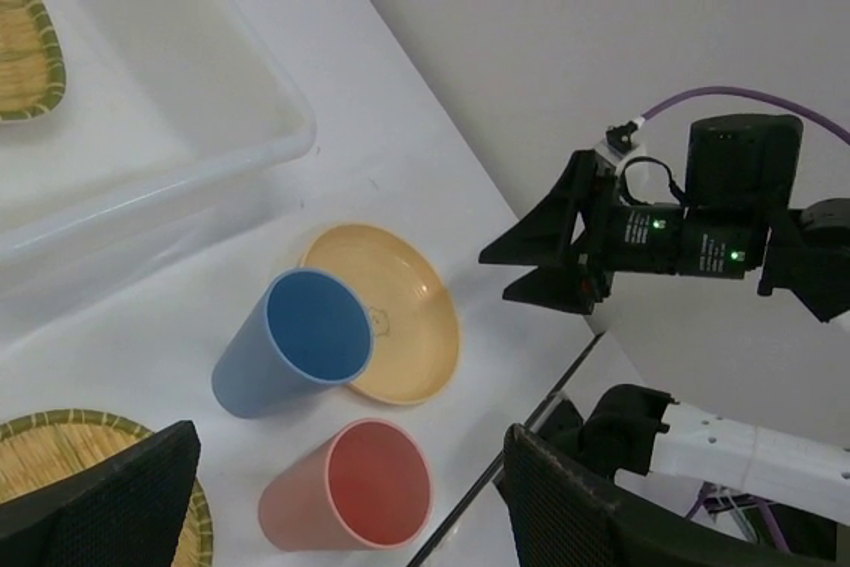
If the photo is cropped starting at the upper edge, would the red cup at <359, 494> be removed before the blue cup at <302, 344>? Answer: no
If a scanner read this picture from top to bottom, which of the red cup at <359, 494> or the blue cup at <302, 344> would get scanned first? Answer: the blue cup
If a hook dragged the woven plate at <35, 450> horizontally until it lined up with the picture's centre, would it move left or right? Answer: right
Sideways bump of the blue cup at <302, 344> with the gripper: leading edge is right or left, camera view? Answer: left
